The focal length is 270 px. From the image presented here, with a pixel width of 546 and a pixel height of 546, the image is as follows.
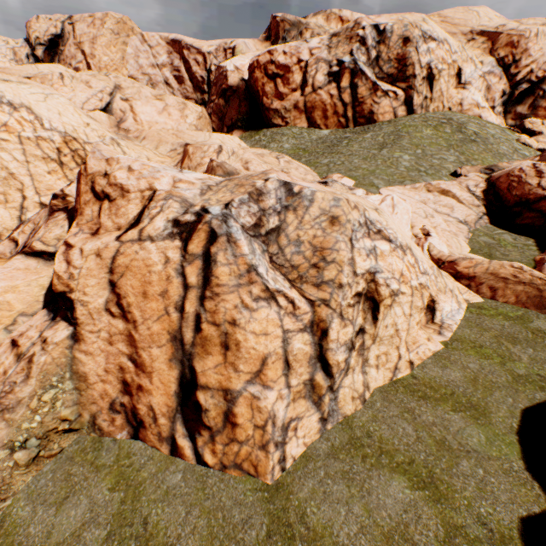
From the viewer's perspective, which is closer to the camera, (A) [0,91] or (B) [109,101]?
(A) [0,91]

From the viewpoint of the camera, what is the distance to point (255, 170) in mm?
23016

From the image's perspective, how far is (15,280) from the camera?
11.5 meters

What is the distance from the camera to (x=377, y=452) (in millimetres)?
8188

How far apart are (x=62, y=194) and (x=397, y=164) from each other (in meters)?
29.1

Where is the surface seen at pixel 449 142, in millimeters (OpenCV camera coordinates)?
(21658, -16100, 33562)

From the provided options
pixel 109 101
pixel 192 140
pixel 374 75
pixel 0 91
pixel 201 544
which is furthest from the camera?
pixel 374 75

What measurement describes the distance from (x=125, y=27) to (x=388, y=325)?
3340 inches

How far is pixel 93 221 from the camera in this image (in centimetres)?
1097

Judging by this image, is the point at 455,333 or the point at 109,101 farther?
the point at 109,101

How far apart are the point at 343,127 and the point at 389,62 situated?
34.7 feet

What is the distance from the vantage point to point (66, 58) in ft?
209

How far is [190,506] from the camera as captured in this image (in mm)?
7613

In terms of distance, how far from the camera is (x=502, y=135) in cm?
3841

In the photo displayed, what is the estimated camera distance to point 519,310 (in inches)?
501

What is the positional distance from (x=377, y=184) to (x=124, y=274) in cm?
2300

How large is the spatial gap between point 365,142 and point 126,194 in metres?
33.1

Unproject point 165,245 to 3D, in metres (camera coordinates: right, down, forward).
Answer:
(-3.63, -0.93, 9.17)

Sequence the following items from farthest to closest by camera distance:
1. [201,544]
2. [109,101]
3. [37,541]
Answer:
[109,101] > [37,541] > [201,544]

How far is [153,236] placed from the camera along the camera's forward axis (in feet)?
30.5

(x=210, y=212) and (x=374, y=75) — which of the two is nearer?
(x=210, y=212)

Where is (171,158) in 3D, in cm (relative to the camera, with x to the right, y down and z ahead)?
(-972, -1093, 2602)

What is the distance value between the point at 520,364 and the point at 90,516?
15.1 metres
